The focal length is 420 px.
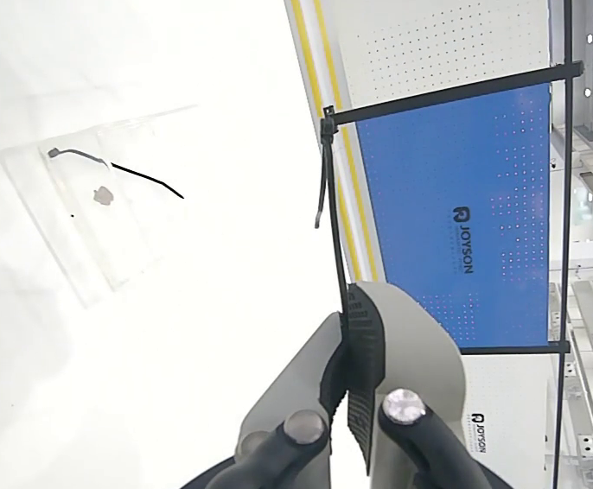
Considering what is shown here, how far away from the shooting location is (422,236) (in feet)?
7.199

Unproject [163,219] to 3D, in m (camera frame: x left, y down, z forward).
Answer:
(0.099, -0.012, 0.324)

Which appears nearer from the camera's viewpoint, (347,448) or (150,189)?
(150,189)

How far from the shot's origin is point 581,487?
158.80 inches

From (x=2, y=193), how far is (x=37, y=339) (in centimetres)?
7.8

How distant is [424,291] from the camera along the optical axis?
90.42 inches

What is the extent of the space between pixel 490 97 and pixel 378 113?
0.528 meters

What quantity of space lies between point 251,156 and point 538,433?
2.838 meters

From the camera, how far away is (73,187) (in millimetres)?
264

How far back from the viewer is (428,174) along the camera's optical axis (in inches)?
81.19

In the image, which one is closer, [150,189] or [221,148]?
[150,189]

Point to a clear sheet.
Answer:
[98, 247]

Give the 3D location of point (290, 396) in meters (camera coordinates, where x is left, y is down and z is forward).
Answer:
(0.002, 0.037, 0.093)

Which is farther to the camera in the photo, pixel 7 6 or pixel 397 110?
pixel 397 110

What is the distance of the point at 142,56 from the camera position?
1.056 feet

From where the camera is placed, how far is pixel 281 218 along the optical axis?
471 millimetres

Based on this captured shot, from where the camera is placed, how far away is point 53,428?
0.232 metres

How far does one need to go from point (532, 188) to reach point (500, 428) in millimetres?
1633
